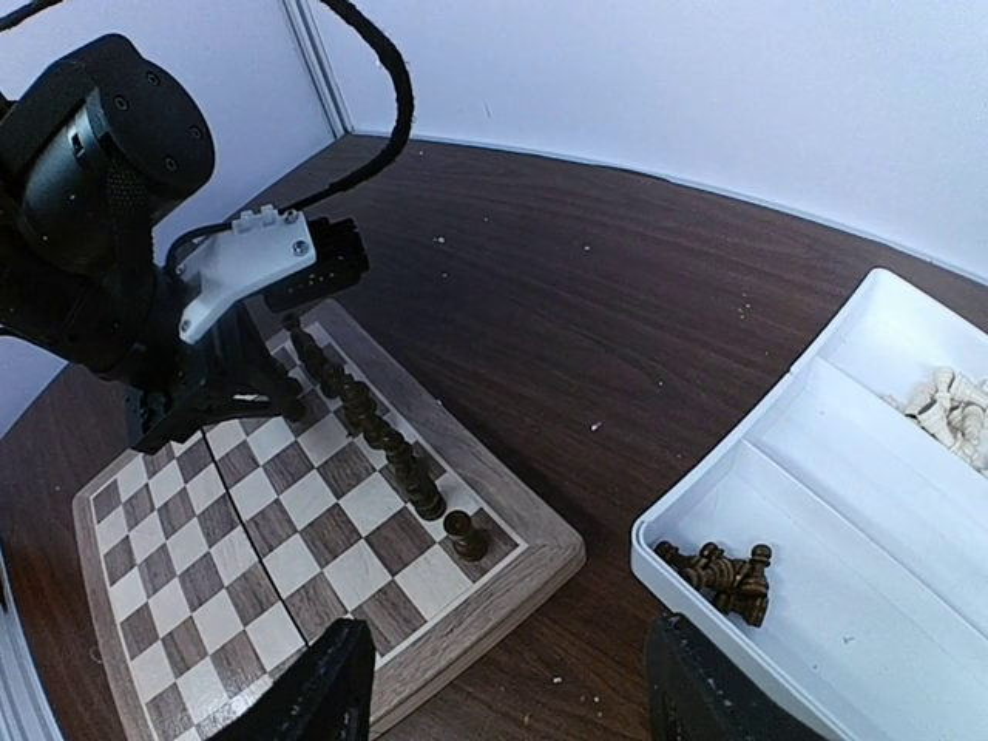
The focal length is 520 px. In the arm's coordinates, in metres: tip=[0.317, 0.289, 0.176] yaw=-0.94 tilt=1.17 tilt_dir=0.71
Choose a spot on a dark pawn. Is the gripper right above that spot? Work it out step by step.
Dark pawn: pixel (468, 539)
Spot straight below the gripper: (575, 713)
Gap right in the image ≈ -0.041 m
Gap up in the image ≈ 0.078 m
Image right, in the arm's axes = (cos(yaw), sin(yaw)) = (cos(-0.94), sin(-0.94)) = (0.590, -0.808)
Image up, in the arm's axes = (-sin(yaw), cos(yaw)) = (0.808, 0.590)
Move = gap right × image right + gap up × image up = -0.041 × (0.590, -0.808) + 0.078 × (0.808, 0.590) = (0.039, 0.079) m
Target = tip + move = (0.317, 0.289) + (0.039, 0.079) = (0.356, 0.368) m
Length of the move = √(0.039² + 0.079²) = 0.088 m
Lined up (within 0.02 m)? 0.088 ≥ 0.02, so no
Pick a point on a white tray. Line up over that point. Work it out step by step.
White tray: pixel (869, 647)
Spot straight below the gripper: (575, 713)
Gap right in the image ≈ 0.152 m
Gap up in the image ≈ 0.003 m
Image right, in the arm's axes = (cos(yaw), sin(yaw)) = (cos(-0.94), sin(-0.94)) = (0.590, -0.808)
Image up, in the arm's axes = (-sin(yaw), cos(yaw)) = (0.808, 0.590)
Move = gap right × image right + gap up × image up = 0.152 × (0.590, -0.808) + 0.003 × (0.808, 0.590) = (0.092, -0.121) m
Target = tip + move = (0.317, 0.289) + (0.092, -0.121) = (0.409, 0.168) m
Length of the move = √(0.092² + (-0.121)²) = 0.152 m
Lined up to begin with (within 0.02 m)? 0.152 ≥ 0.02, so no
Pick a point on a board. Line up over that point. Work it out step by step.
Board: pixel (227, 544)
Spot straight below the gripper: (575, 713)
Gap right in the image ≈ -0.198 m
Gap up in the image ≈ 0.087 m
Image right, in the arm's axes = (cos(yaw), sin(yaw)) = (cos(-0.94), sin(-0.94)) = (0.590, -0.808)
Image up, in the arm's axes = (-sin(yaw), cos(yaw)) = (0.808, 0.590)
Move = gap right × image right + gap up × image up = -0.198 × (0.590, -0.808) + 0.087 × (0.808, 0.590) = (-0.047, 0.211) m
Target = tip + move = (0.317, 0.289) + (-0.047, 0.211) = (0.270, 0.500) m
Length of the move = √((-0.047)² + 0.211²) = 0.216 m
Lined up to begin with (within 0.02 m)? 0.216 ≥ 0.02, so no
